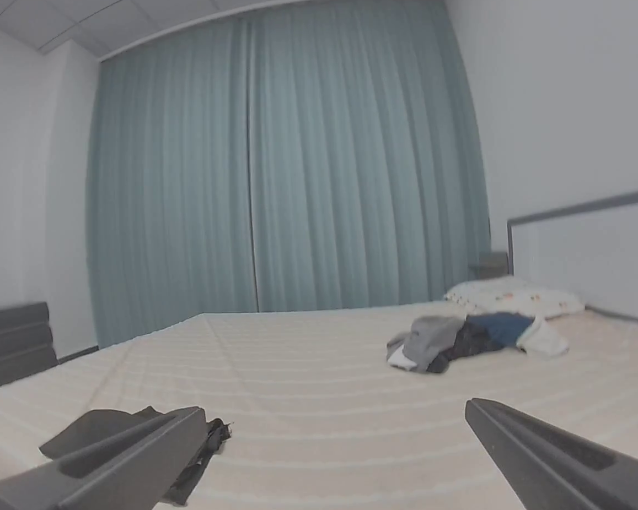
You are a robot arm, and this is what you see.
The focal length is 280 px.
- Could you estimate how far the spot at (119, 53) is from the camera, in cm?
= 219.7
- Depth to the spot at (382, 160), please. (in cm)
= 193.4
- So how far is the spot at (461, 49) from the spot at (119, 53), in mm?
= 3197
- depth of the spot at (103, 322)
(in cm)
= 219.8
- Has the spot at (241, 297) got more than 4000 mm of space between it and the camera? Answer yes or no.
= no
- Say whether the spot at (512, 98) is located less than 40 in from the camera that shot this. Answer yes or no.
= no
